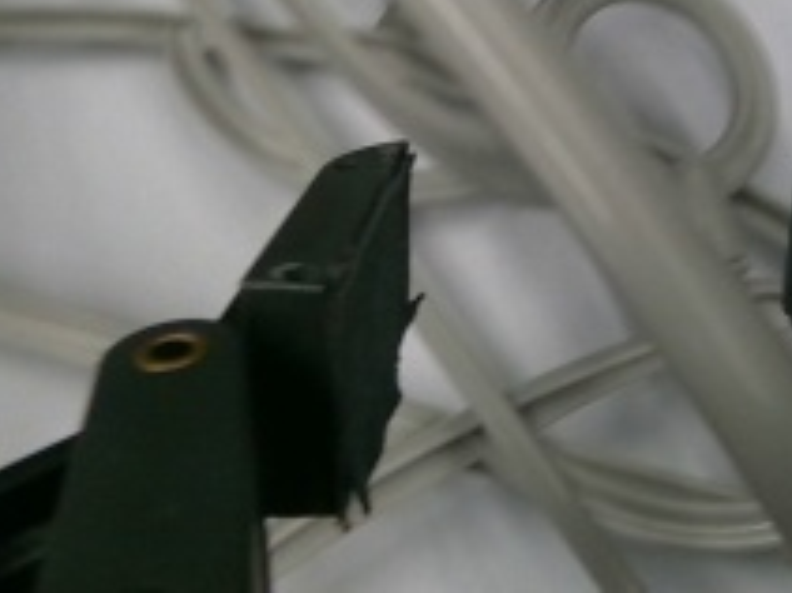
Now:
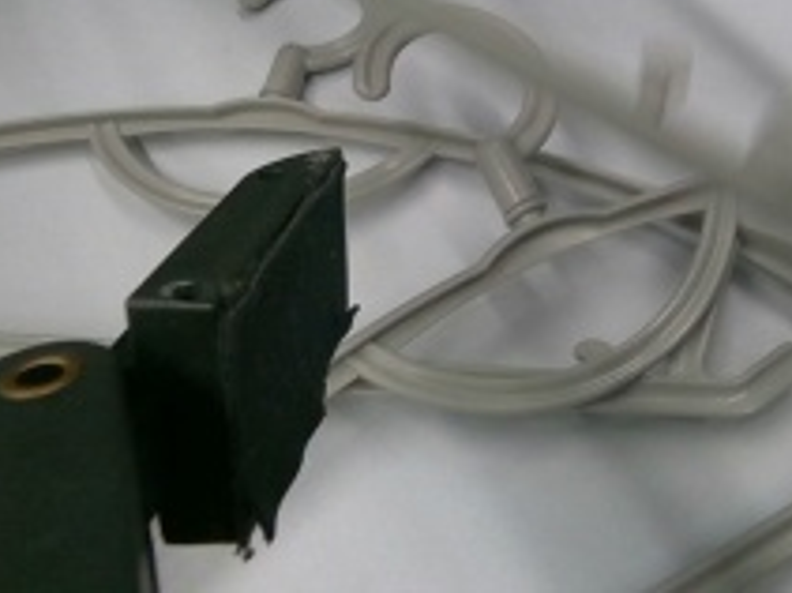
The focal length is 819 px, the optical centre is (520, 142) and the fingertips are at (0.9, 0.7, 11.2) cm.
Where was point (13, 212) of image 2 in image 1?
[50, 116]
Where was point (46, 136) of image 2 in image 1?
[92, 30]
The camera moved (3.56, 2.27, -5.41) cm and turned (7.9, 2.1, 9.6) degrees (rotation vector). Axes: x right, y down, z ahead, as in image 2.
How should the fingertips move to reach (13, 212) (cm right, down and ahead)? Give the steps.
In image 1: (50, 116)
Lens distortion: small
Corrected for the turn = (50, 116) rotated by (-7.9, -2.1, -9.6) degrees = (15, 314)
Parallax in y = 314 - 212 = 102 px
Pixels from centre = 314 - 142 = 172 px
Depth = (focal length * move down - pixels from centre * move ahead) / parallax = (819 * 2.27 - 172 * (-5.41)) / 102 = (1859.13 - (-930.52)) / 102 = 2789.65 / 102 = 27.3 cm
Right of the camera = (x - centre x) * depth / focal length = (13 - 520) * 27.3 / 819 = -16.9 cm
Down from the camera = (y - centre y) * depth / focal length = (212 - 142) * 27.3 / 819 = 2.3 cm
From the fingertips = (right, down, depth) - fingertips = (-16.9, 2.3, 27.3) - (0.9, 0.7, 11.2) = (-17.8, 1.6, 16.1) cm
Between the fingers? no
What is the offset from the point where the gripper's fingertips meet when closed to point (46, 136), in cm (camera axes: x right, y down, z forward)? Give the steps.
In image 1: (92, 30)
Lens distortion: small
Corrected for the turn = (92, 30) rotated by (-7.9, -2.1, -9.6) degrees = (51, 218)
Parallax in y = 218 - 136 = 82 px
Pixels from centre = 218 - 142 = 76 px
Depth = (focal length * move down - pixels from centre * move ahead) / parallax = (819 * 2.27 - 76 * (-5.41)) / 82 = (1859.13 - (-411.16)) / 82 = 2270.29 / 82 = 27.7 cm
Right of the camera: about -16.2 cm
Down from the camera: about -0.2 cm
From the fingertips = (right, down, depth) - fingertips = (-16.2, -0.2, 27.7) - (0.9, 0.7, 11.2) = (-17.1, -0.9, 16.5) cm
Between the fingers? no
